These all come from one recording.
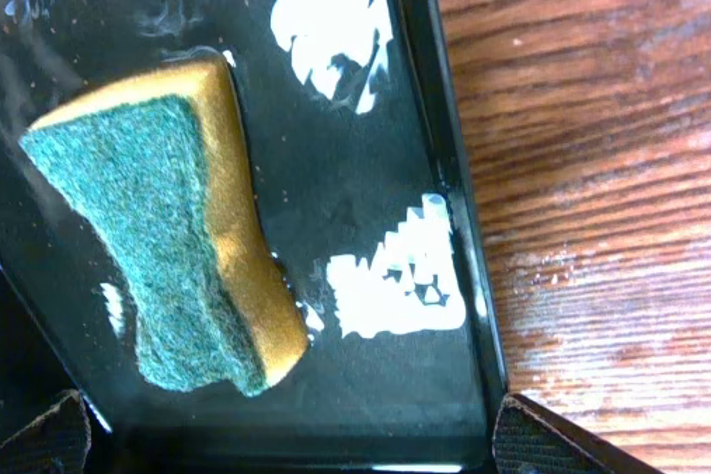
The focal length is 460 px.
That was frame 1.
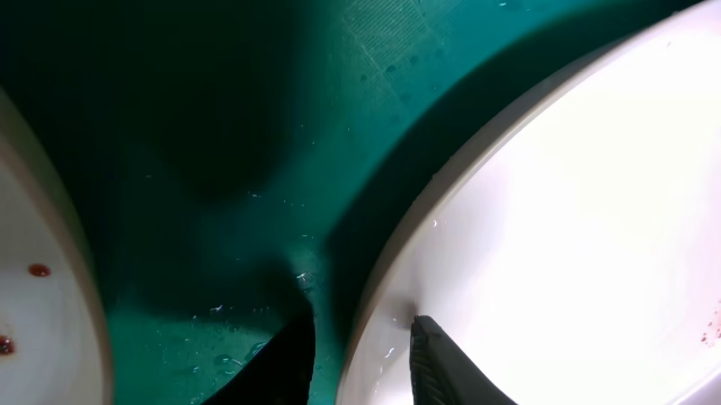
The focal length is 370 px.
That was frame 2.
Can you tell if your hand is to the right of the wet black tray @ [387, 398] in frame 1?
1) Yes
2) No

2

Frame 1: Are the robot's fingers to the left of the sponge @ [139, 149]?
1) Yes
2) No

2

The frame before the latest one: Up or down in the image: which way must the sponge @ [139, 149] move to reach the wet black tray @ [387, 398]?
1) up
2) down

2

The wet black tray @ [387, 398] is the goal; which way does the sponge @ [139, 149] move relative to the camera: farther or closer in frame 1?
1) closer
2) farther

2

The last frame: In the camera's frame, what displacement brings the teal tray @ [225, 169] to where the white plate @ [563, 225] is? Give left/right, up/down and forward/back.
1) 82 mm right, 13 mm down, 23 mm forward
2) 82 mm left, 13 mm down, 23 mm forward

1

